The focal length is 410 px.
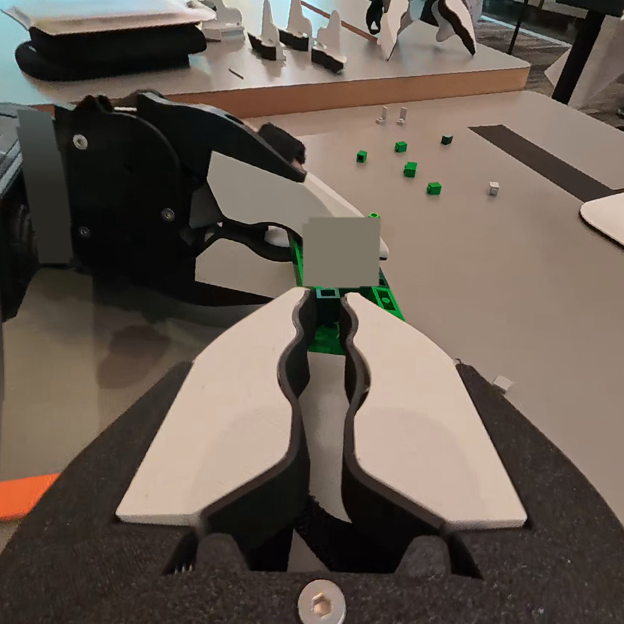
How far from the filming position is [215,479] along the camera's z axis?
0.223 feet

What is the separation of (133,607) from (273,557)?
0.13 m

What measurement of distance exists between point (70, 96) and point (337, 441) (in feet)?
1.50

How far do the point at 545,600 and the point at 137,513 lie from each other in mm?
60

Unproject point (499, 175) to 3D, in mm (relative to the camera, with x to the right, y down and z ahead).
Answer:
(189, -136, 405)

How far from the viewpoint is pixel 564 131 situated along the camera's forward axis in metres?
0.50

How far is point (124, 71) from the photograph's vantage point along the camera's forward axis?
49.5cm

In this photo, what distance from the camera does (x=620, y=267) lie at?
0.987ft

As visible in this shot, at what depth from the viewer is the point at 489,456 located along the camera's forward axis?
0.07 metres

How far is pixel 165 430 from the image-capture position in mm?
78

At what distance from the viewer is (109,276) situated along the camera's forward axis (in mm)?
282

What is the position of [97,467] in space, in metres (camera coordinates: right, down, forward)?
(-0.037, 0.027, 0.071)

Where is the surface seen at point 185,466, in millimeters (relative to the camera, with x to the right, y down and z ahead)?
(-22, 27, 70)

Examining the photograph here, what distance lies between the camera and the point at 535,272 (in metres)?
0.29

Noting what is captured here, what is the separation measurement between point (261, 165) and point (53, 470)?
0.16 meters

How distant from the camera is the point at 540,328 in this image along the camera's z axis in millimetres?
254
